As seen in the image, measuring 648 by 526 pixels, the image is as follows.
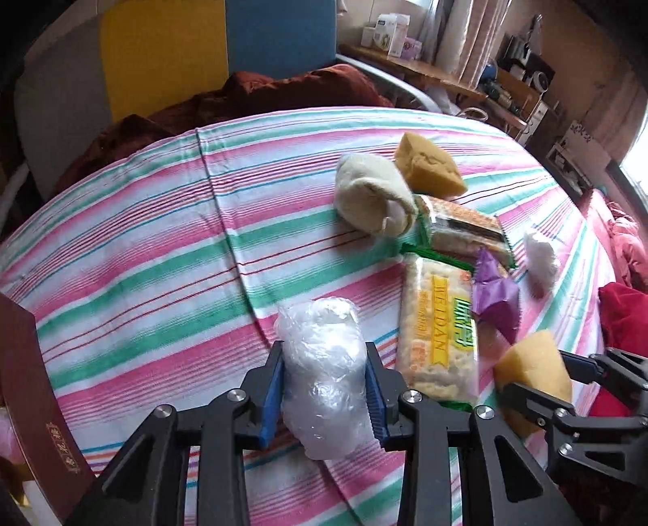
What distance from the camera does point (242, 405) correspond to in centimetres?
7.1

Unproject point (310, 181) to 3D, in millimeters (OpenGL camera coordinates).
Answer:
(-11, 88, -203)

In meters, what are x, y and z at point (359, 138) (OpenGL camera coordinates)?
(0.044, 0.171, -0.257)

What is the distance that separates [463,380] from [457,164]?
11.38 inches

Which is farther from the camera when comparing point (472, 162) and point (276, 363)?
point (472, 162)

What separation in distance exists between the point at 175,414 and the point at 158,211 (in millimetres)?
170

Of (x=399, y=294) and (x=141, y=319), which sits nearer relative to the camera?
(x=141, y=319)

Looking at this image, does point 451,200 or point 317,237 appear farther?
point 451,200

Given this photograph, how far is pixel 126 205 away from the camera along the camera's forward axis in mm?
166

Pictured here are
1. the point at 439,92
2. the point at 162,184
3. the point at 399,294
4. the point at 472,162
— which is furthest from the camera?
the point at 439,92

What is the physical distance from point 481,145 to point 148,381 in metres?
0.562

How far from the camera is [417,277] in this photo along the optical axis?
0.149 m

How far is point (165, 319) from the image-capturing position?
127 mm

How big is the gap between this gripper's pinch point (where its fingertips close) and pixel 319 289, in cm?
3.9

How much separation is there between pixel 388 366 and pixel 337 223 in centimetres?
10.8

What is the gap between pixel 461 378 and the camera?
4.58 inches

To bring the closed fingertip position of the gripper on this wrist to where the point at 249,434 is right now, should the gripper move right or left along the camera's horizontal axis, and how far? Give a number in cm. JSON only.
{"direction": "left", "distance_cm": 2.2}

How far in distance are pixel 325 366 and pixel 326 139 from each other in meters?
0.244

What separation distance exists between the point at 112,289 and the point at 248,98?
0.474m

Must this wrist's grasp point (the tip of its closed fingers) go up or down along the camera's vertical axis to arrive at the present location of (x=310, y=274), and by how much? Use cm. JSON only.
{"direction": "up", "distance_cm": 4.0}

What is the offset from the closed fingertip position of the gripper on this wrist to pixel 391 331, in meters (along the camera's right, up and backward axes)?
(0.042, 0.005, -0.015)

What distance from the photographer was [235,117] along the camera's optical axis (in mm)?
426

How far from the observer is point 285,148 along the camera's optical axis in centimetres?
22.5

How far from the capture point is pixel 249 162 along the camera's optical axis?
207 mm

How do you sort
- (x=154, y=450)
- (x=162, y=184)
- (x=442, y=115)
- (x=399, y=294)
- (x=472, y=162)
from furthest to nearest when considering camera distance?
(x=442, y=115), (x=472, y=162), (x=162, y=184), (x=399, y=294), (x=154, y=450)

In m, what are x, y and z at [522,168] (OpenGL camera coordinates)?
(0.412, 0.236, -0.346)

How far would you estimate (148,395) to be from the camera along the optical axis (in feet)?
0.340
